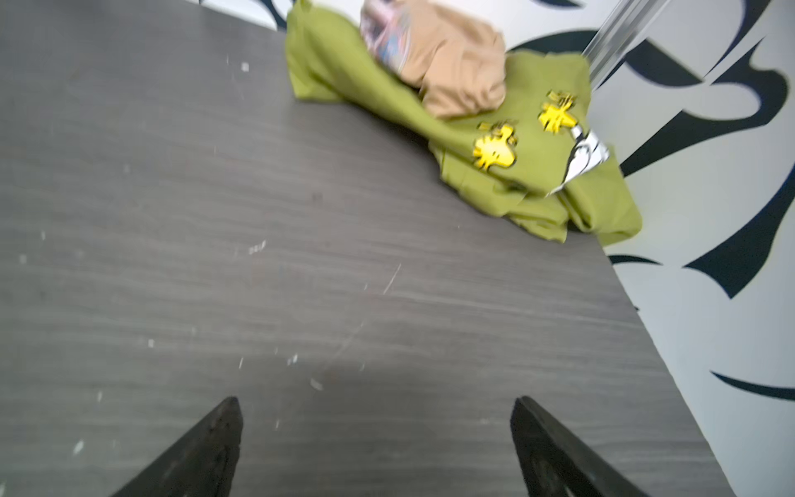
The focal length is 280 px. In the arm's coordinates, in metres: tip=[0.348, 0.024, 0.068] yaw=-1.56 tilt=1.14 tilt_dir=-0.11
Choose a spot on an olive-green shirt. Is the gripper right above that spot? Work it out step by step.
Olive-green shirt: pixel (537, 180)
Going straight down, the gripper lands at: (348, 433)
Error right in the image ≈ 0.135 m
Error up in the image ≈ 0.159 m
Image right, in the arm's axes = (cos(yaw), sin(yaw)) = (cos(-1.56), sin(-1.56)) = (0.011, -1.000)
Image up, in the arm's axes = (-sin(yaw), cos(yaw)) = (1.000, 0.011)
Move = error right × image right + error up × image up = 0.135 × (0.011, -1.000) + 0.159 × (1.000, 0.011) = (0.160, -0.133) m
New position = tip + move = (0.348, 0.024) + (0.160, -0.133) = (0.508, -0.109) m
Distance to move = √(0.160² + (-0.133)²) = 0.208 m
Lined up (within 0.02 m)? 0.208 ≥ 0.02, so no
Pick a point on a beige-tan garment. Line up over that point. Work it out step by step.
Beige-tan garment: pixel (456, 64)
Going straight down, the gripper lands at: (348, 433)
Error right in the image ≈ 0.055 m
Error up in the image ≈ 0.219 m
Image right, in the arm's axes = (cos(yaw), sin(yaw)) = (cos(-1.56), sin(-1.56)) = (0.011, -1.000)
Image up, in the arm's axes = (-sin(yaw), cos(yaw)) = (1.000, 0.011)
Move = error right × image right + error up × image up = 0.055 × (0.011, -1.000) + 0.219 × (1.000, 0.011) = (0.220, -0.053) m
New position = tip + move = (0.348, 0.024) + (0.220, -0.053) = (0.568, -0.029) m
Distance to move = √(0.220² + (-0.053)²) = 0.226 m
Already lined up (within 0.02 m)? 0.226 ≥ 0.02, so no
